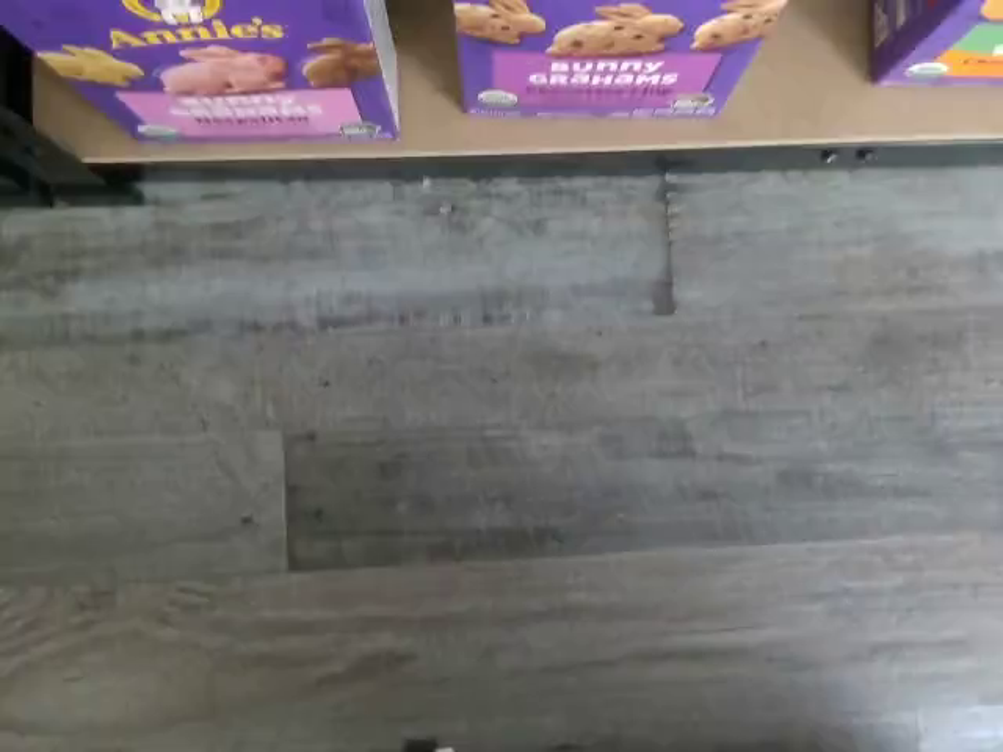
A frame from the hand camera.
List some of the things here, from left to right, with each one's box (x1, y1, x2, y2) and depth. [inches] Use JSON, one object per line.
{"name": "purple cracker box", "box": [0, 0, 400, 141], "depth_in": 15.8}
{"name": "purple cracker box", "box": [454, 0, 787, 119], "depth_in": 17.3}
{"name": "purple cracker box", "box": [871, 0, 1003, 86], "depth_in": 18.2}

